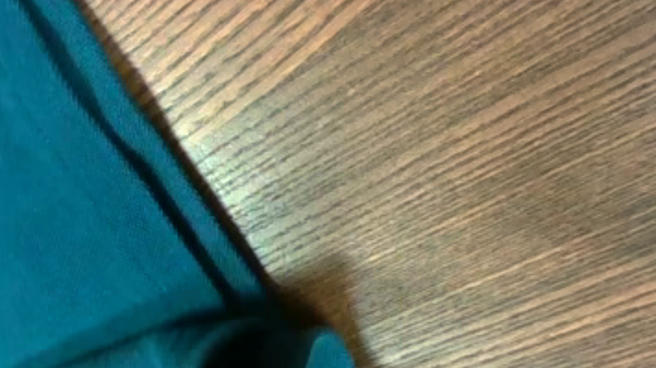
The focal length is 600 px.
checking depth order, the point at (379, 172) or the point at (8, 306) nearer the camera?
point at (379, 172)
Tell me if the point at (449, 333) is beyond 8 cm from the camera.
Yes
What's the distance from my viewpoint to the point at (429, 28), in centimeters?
13.1
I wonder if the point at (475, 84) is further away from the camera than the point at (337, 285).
No
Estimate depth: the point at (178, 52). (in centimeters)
15.1
